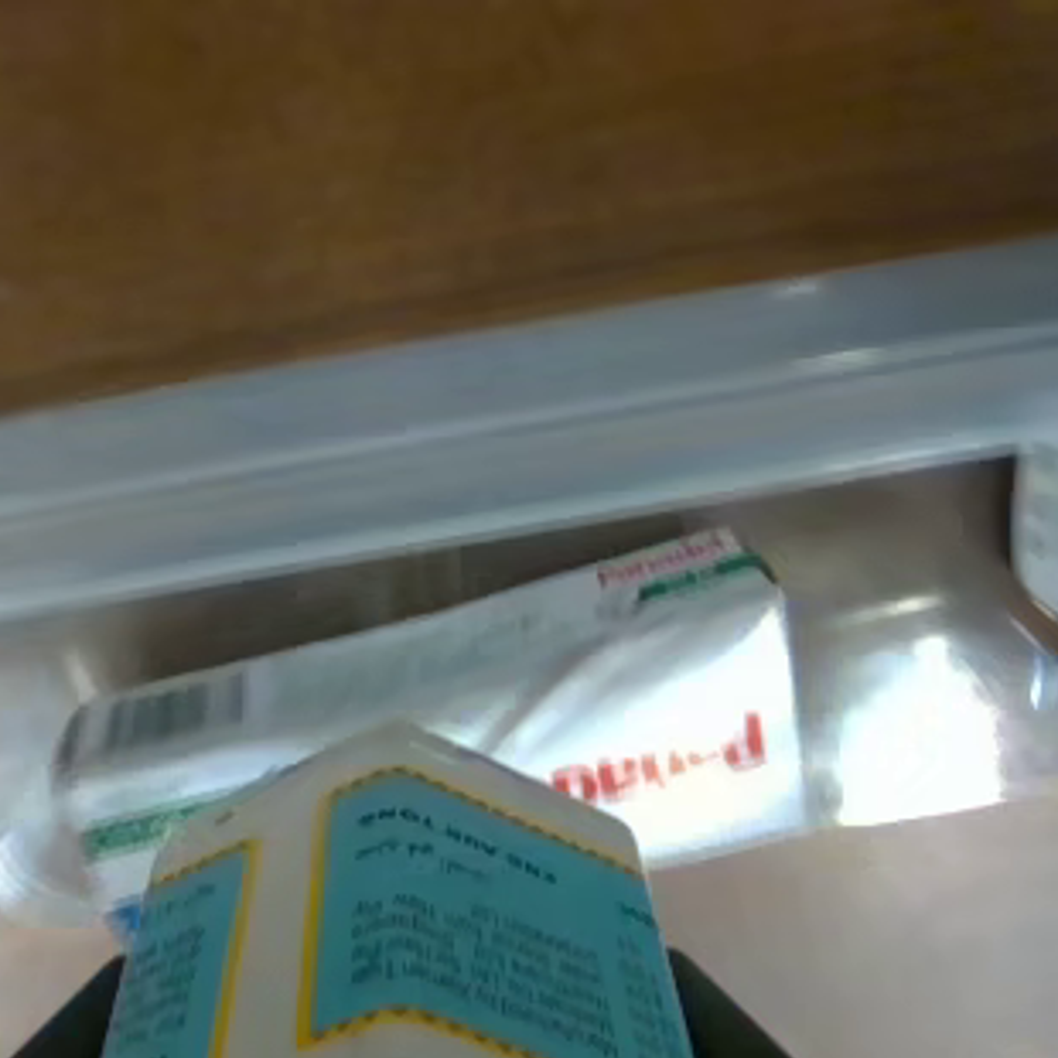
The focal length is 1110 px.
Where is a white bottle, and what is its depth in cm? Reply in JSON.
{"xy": [394, 1052], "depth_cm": 6.6}
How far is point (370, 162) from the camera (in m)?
0.176
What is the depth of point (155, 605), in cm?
20.7
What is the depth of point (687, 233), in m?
0.182
